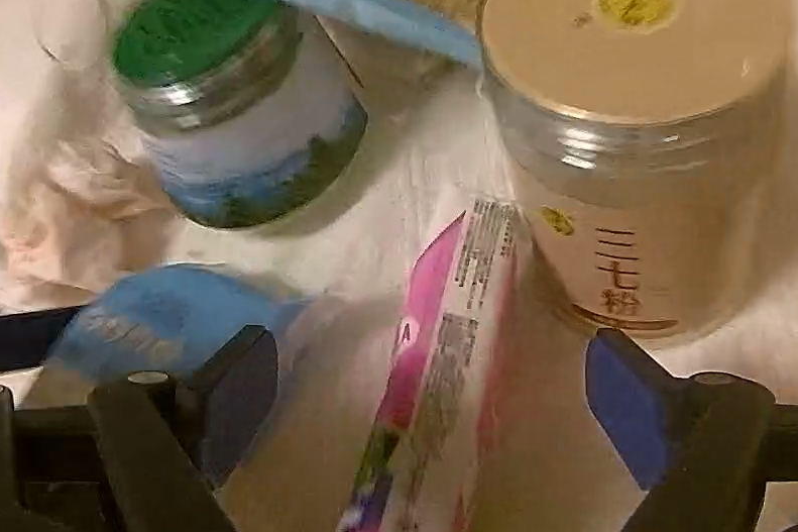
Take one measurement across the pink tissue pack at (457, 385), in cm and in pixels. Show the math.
Physical size ≈ 2.6 cm
Endpoints: (391, 366), (496, 396)
Size in pixels = √((496 - 391)² + (396 - 366)²) = 109 px
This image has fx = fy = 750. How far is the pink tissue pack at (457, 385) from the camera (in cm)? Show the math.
Depth = focal length · physical size / size in pixels = 750 · 2.6 / 109 = 17.9 cm
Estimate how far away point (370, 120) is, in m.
0.303
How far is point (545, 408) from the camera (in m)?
0.221
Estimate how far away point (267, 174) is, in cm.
25.9
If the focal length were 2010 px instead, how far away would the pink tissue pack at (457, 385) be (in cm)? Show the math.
Depth = focal length · physical size / size in pixels = 2010 · 2.6 / 109 = 47.9 cm
